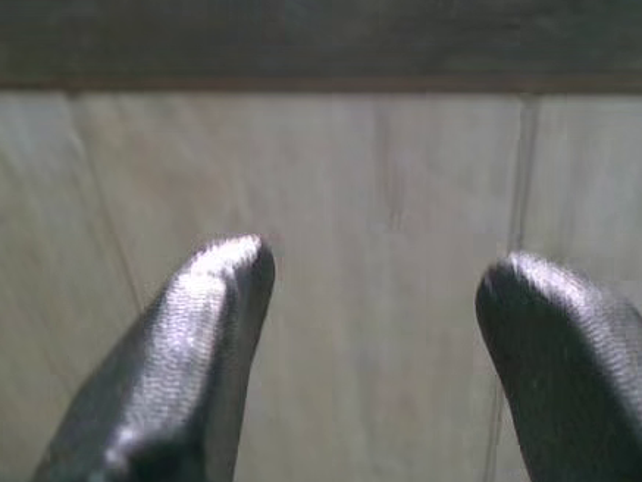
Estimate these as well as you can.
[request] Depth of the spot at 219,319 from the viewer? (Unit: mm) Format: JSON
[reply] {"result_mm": 72}
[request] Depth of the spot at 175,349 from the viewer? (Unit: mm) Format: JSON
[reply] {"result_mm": 67}
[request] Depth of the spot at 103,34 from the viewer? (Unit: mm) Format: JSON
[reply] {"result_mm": 450}
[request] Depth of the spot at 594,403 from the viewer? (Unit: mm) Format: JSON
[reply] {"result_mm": 68}
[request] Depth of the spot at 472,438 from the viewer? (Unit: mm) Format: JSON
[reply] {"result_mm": 649}
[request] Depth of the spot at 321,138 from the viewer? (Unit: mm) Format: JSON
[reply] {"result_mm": 470}
